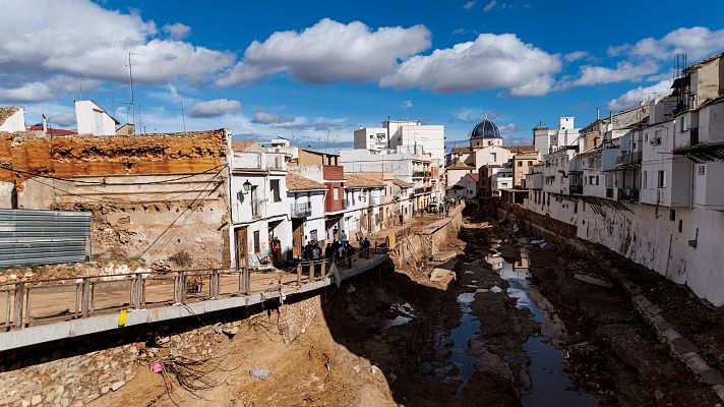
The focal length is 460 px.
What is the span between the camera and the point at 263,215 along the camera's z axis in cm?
2369

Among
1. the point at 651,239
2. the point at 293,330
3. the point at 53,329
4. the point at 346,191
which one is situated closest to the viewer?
the point at 53,329

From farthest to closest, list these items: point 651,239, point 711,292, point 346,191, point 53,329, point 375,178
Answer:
point 375,178, point 346,191, point 651,239, point 711,292, point 53,329

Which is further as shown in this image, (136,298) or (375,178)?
(375,178)

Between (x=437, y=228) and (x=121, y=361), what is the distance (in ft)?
131

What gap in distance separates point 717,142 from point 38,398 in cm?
2688

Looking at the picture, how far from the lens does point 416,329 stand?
23.4m

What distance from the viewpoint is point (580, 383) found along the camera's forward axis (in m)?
19.8

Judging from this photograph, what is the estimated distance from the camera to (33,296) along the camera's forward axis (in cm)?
1418

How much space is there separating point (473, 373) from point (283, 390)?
28.6ft

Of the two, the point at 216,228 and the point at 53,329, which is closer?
the point at 53,329

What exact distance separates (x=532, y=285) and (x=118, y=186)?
30390 millimetres

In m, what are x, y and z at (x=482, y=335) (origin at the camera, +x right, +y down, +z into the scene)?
(6.38, 6.98, 24.53)

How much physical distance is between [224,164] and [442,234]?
115 ft

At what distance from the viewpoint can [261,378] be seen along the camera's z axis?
15375 mm

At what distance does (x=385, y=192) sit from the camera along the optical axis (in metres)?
51.6

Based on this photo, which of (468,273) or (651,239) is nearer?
(651,239)

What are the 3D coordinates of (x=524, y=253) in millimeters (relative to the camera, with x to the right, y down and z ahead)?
(17394, 5398, 49656)

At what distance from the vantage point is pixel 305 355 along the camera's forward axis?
1759 centimetres

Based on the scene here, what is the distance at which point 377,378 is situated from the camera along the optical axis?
17.5 meters

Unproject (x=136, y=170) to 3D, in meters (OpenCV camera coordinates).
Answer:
(-9.74, -1.43, 20.03)

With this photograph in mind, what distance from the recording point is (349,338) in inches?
806

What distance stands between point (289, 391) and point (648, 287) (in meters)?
22.9
